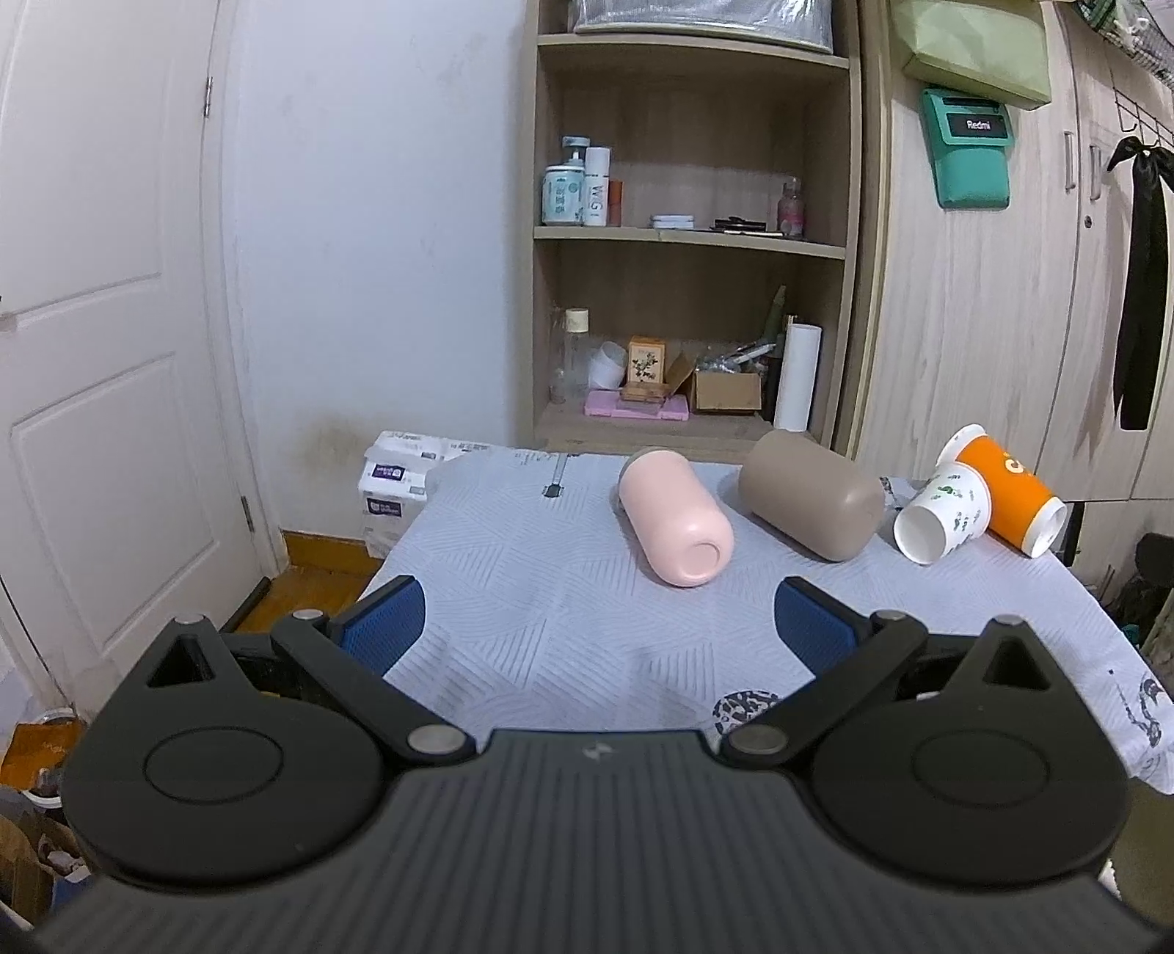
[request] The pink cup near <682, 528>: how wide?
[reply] 0.06 meters
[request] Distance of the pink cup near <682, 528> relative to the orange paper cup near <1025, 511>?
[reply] 0.33 meters
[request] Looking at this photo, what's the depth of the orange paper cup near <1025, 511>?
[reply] 0.37 meters
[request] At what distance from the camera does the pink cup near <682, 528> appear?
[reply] 0.34 meters
